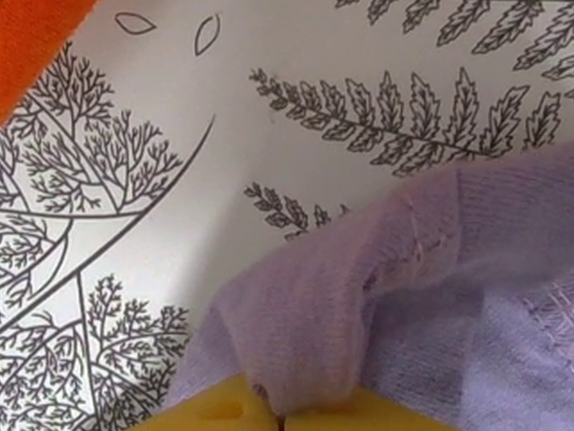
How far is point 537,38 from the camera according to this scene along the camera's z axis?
92 millimetres

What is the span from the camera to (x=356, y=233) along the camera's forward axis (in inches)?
3.83

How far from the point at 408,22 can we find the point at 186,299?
0.059 meters

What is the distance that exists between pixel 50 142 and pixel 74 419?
54 mm

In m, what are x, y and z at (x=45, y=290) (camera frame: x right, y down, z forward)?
(-0.044, 0.014, 0.128)

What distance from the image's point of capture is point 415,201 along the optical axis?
0.097 metres

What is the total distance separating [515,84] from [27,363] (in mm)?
101

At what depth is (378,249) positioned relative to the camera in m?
0.094

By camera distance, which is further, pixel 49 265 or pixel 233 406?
pixel 49 265

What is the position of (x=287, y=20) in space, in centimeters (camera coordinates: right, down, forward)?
(0.0, -2.8, 10.0)

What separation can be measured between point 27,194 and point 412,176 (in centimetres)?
6.7

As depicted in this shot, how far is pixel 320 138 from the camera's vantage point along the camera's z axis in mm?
104

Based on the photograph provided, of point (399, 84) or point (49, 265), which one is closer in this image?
point (399, 84)

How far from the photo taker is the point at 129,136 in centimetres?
11.3

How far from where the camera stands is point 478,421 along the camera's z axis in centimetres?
10.7

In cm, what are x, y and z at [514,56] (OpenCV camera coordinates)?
(3.1, -2.2, 9.3)

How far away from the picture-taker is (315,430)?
0.252 feet

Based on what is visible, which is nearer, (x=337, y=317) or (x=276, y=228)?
(x=337, y=317)

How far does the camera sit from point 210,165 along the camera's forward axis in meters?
0.111
